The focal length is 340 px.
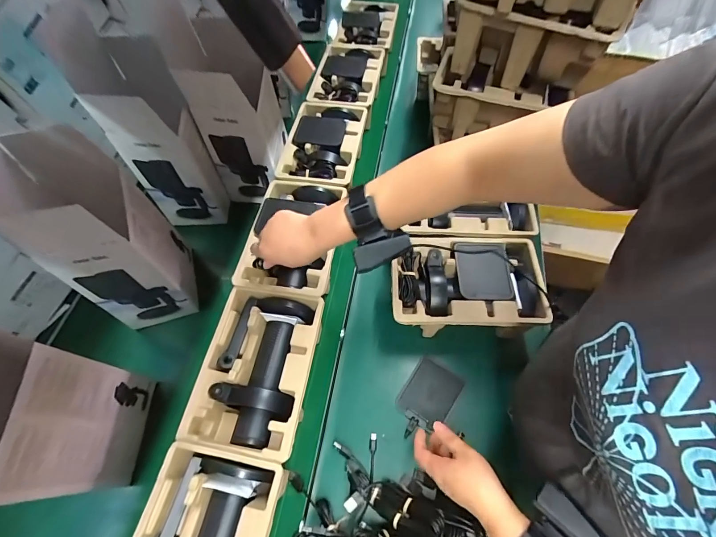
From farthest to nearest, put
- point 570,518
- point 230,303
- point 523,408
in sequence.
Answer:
point 230,303, point 523,408, point 570,518

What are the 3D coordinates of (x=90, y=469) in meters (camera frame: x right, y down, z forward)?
(-0.335, 0.252, 0.432)

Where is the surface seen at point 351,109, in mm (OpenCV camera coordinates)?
(-14, -352, 760)

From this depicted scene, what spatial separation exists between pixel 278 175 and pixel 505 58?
0.44 meters

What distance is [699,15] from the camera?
1.30 m

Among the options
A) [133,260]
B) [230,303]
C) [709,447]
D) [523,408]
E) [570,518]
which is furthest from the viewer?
[133,260]

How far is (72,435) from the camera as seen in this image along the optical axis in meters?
0.41

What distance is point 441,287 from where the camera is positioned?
0.54 meters

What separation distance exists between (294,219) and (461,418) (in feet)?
1.29

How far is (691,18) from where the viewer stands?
1.30 m

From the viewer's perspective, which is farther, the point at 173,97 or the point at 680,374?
the point at 173,97

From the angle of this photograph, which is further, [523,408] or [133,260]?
[133,260]

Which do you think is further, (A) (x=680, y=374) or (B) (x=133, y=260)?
(B) (x=133, y=260)

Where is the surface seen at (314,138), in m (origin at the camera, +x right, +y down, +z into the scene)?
(-0.090, -0.267, 0.704)

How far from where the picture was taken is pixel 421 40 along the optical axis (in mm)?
860

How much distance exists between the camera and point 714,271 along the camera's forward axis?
7.85 inches

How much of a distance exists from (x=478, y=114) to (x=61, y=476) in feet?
2.56

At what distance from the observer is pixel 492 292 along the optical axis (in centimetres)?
51.7

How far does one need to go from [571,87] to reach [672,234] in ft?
1.52

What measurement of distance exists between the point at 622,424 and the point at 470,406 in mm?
326

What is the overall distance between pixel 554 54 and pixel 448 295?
0.39 meters

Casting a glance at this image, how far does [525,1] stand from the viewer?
0.49m

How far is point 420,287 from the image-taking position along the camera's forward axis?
55.9cm
